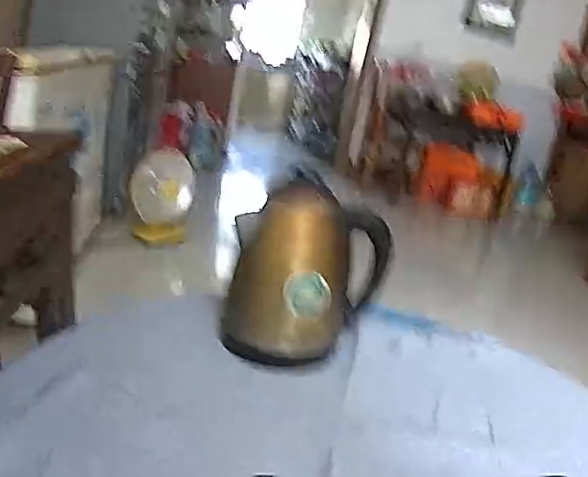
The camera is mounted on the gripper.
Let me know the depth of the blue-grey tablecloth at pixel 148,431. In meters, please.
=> 0.534 m from the camera.
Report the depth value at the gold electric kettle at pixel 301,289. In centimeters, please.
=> 65.4 cm from the camera.
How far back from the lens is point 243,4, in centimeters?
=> The camera is 434.6 cm from point 243,4.
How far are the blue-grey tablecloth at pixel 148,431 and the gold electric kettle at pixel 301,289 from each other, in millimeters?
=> 239 mm or so.
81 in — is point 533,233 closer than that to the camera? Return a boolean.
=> false
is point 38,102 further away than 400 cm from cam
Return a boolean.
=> false
